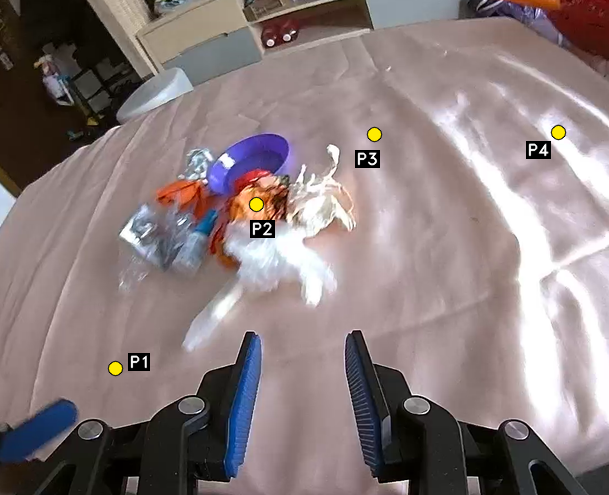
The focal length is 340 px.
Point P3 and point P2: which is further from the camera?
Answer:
Point P3.
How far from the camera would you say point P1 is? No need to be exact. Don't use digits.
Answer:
Two hundred thirteen millimetres.
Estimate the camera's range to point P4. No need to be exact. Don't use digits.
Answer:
Two hundred ten millimetres.
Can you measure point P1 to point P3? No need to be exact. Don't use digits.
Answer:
Two hundred seventy-nine millimetres.
